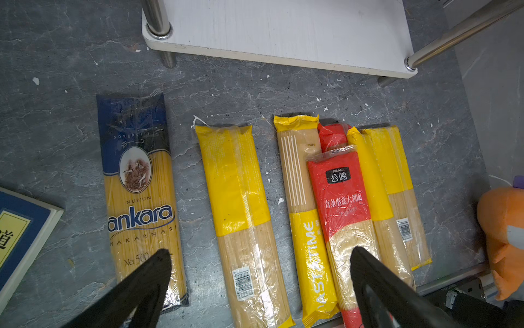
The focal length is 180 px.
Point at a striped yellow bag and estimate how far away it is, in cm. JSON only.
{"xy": [257, 296], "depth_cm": 25.5}
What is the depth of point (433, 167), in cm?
44.3
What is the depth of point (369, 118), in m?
0.407
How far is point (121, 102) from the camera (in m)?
0.246
